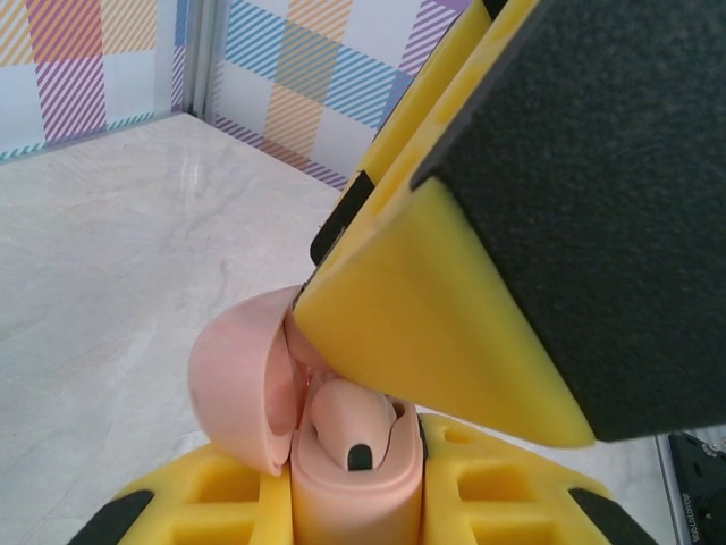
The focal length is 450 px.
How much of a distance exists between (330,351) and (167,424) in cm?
28.0

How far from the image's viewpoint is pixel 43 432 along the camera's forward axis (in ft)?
0.89

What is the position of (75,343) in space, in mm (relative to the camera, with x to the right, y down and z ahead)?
(-206, 51, 324)

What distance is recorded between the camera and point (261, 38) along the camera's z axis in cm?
64.6

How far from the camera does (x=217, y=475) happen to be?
0.07m

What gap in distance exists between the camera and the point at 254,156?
24.82 inches

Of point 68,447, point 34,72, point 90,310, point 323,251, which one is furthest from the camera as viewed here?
point 34,72

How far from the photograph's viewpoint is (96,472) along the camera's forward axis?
264mm

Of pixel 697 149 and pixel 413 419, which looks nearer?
pixel 697 149

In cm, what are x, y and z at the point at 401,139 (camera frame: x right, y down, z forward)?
(0.9, -2.7, 8.9)

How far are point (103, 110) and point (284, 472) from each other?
648 millimetres

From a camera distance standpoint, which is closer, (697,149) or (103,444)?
(697,149)

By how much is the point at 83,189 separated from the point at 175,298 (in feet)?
0.60

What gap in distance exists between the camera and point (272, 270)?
45.5 centimetres

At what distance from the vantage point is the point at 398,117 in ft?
0.30

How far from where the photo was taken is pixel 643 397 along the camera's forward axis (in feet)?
0.14

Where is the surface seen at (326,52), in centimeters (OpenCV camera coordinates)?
(-4.3, -31.1, 62.3)

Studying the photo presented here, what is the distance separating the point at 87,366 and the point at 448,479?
0.33 metres

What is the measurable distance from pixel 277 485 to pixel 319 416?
1.1cm

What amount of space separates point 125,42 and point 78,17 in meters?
0.07

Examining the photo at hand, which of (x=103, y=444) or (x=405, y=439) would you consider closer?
(x=405, y=439)

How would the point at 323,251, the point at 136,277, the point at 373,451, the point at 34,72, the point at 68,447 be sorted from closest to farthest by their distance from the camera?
1. the point at 373,451
2. the point at 323,251
3. the point at 68,447
4. the point at 136,277
5. the point at 34,72

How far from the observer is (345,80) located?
2.073 ft
